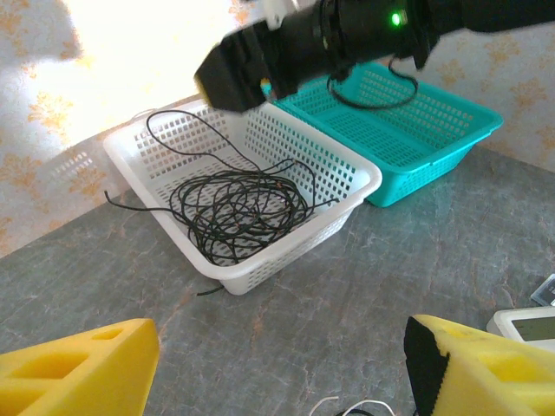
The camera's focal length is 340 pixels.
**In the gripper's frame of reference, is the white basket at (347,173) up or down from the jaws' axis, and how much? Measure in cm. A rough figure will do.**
9 cm down

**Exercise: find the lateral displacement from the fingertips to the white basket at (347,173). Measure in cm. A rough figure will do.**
10 cm to the right

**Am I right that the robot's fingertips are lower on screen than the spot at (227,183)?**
yes

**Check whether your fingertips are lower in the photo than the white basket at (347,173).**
yes

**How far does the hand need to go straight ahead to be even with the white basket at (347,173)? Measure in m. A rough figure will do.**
0.38 m

